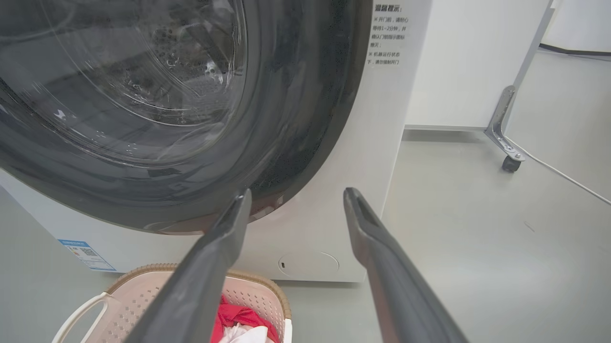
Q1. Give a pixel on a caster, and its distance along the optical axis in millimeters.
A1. (511, 164), 778 mm

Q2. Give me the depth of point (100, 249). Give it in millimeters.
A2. Approximately 427 mm

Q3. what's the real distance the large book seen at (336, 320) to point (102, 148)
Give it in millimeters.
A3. No large book in view

